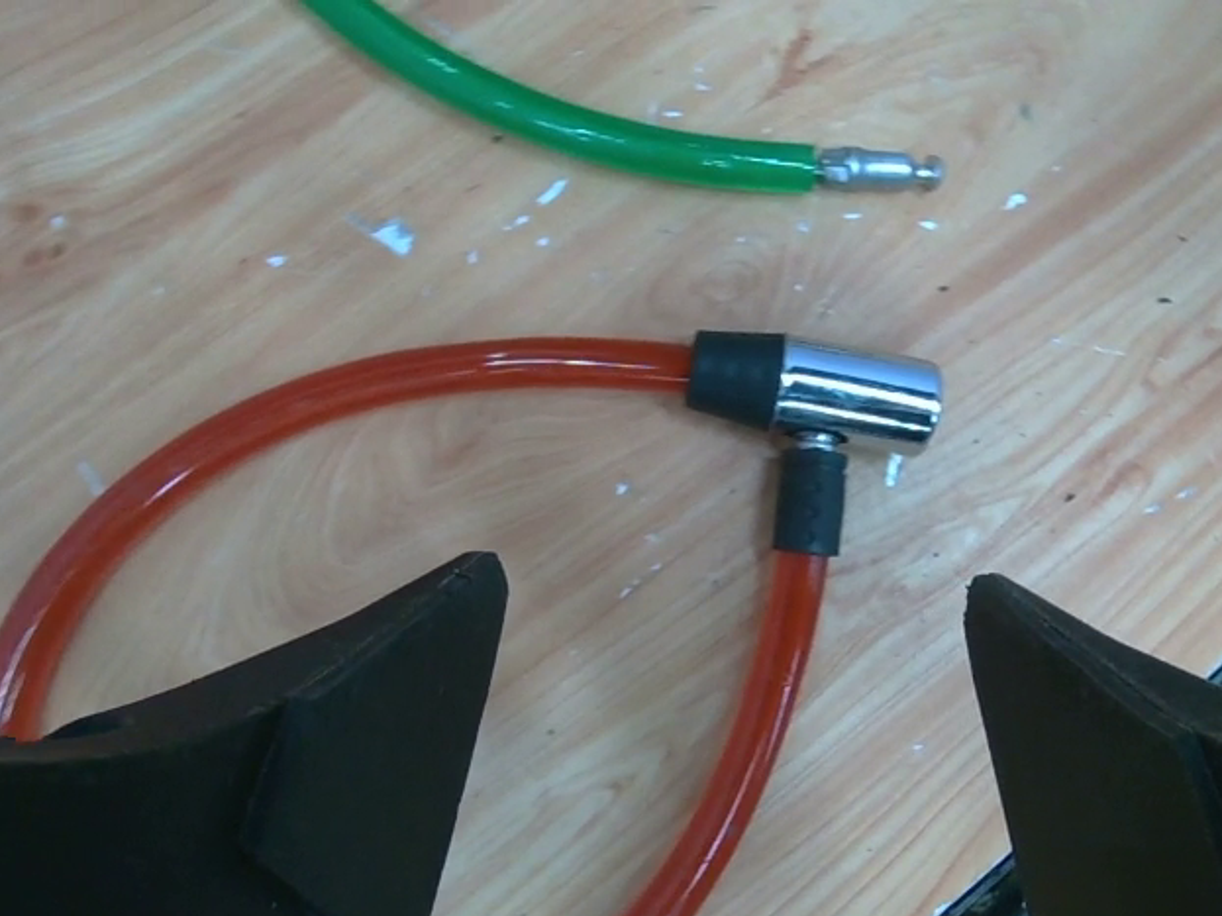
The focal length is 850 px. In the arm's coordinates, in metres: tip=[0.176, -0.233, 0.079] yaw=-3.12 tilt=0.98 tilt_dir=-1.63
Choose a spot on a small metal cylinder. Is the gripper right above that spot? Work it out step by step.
Small metal cylinder: pixel (864, 397)
Spot straight below the gripper: (705, 579)
Offset right in the image ≈ 0.035 m
Offset up in the image ≈ 0.044 m
Image right, in the arm's axes = (cos(yaw), sin(yaw)) = (cos(-3.12), sin(-3.12)) = (-1.000, -0.022)
Image up, in the arm's axes = (-sin(yaw), cos(yaw)) = (0.022, -1.000)
Move = offset right * image right + offset up * image up = 0.035 * (-1.000, -0.022) + 0.044 * (0.022, -1.000) = (-0.034, -0.045) m
Goal = tip + move = (0.176, -0.233) + (-0.034, -0.045) = (0.142, -0.278) m
Length of the move = sqrt((-0.034)^2 + (-0.045)^2) = 0.056 m
Lined up (within 0.02 m)? 0.056 >= 0.02, so no
